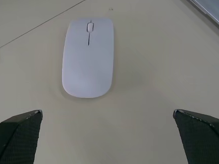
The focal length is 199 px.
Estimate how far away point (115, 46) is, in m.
0.260
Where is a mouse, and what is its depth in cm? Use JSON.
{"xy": [88, 56], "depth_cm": 25.9}
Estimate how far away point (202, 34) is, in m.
0.246
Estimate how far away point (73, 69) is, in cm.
25.4
